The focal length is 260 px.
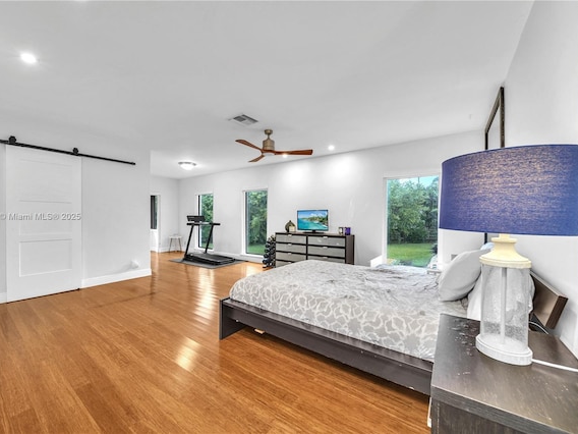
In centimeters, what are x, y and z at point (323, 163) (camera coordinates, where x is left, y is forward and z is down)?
(-75, 586, -121)

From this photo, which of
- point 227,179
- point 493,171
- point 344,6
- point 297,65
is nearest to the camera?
point 493,171

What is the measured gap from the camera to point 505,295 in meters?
0.98

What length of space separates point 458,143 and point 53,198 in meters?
6.54

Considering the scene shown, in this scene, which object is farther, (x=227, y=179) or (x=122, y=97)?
(x=227, y=179)

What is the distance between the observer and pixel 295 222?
6.25 metres

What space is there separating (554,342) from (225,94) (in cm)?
315

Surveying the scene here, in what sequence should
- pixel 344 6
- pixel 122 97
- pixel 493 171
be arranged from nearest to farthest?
1. pixel 493 171
2. pixel 344 6
3. pixel 122 97

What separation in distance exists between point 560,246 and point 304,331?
1612 millimetres

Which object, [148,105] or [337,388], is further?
[148,105]

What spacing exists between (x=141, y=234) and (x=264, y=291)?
12.1ft

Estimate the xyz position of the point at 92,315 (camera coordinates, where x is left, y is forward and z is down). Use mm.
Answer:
(2421, 3010, 1203)

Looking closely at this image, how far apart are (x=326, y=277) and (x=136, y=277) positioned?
4.01m

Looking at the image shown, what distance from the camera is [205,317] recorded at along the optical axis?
3042 mm

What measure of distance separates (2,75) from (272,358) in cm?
376

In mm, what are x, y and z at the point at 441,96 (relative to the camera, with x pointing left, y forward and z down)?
(-1757, 3082, -1404)

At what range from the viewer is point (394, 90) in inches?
114

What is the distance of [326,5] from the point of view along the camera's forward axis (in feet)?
5.60

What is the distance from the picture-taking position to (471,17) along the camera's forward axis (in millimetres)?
1882

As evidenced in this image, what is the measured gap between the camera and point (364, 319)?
75.0 inches

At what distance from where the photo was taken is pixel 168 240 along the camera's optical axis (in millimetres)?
8633

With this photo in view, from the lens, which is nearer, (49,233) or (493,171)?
(493,171)

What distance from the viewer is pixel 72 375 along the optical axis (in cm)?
189
